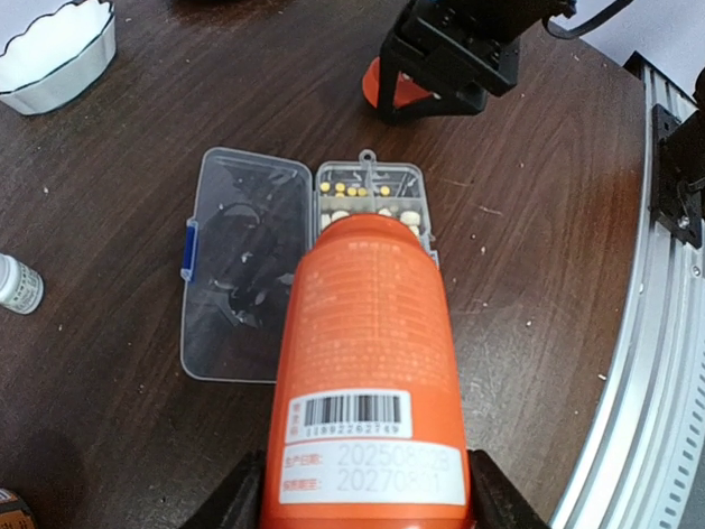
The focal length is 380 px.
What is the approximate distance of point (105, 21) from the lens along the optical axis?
0.236m

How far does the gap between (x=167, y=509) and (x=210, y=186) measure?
195mm

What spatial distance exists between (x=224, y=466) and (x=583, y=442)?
213 millimetres

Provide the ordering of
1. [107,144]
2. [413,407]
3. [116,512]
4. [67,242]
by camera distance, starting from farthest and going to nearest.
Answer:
1. [107,144]
2. [67,242]
3. [116,512]
4. [413,407]

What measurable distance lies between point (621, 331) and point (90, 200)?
1.267ft

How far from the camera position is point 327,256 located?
10.6 cm

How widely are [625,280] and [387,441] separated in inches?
10.35

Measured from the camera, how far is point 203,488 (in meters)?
0.163

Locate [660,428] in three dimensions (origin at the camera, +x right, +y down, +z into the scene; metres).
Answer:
(0.222, 0.117, 0.191)

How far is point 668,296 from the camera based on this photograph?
9.20 inches

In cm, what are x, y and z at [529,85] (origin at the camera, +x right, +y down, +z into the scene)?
(16.7, -17.2, 30.6)

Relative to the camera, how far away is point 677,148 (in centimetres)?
26.7

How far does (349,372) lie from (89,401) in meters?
0.186

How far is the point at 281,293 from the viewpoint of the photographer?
0.207 metres

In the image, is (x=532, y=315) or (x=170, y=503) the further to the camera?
(x=532, y=315)

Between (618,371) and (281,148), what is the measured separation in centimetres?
27.8

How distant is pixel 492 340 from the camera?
8.22 inches

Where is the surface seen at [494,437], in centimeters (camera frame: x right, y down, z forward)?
(8.0, 9.7, 18.7)

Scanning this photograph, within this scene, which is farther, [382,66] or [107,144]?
[107,144]

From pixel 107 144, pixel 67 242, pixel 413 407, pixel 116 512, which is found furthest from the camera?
pixel 107 144

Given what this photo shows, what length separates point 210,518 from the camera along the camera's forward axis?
0.060 metres

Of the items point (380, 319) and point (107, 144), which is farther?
point (107, 144)

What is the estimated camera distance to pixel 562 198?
256 millimetres
